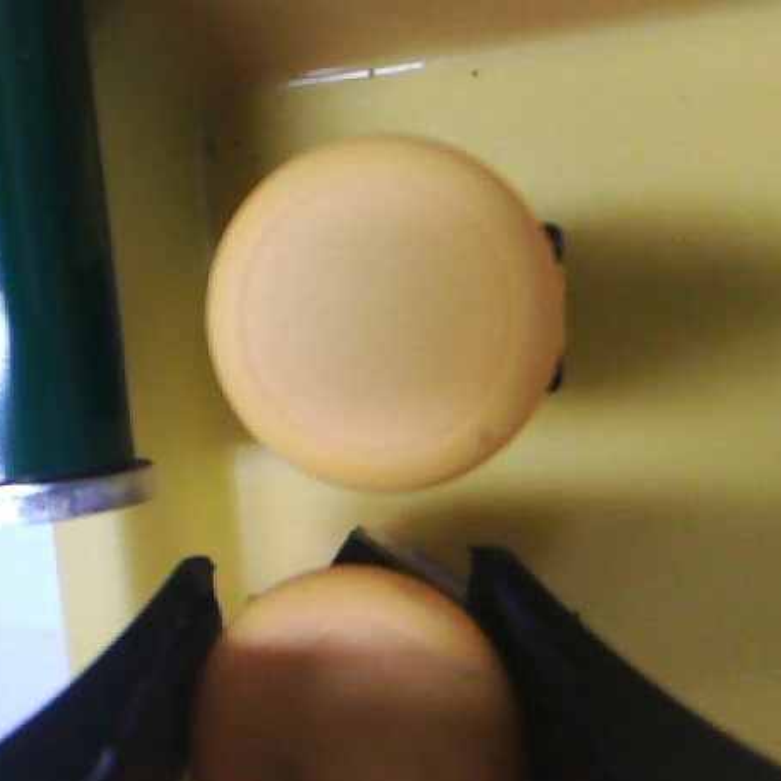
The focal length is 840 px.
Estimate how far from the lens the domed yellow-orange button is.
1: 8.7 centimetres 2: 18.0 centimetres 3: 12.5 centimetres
1
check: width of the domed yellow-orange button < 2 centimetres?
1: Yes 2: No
2
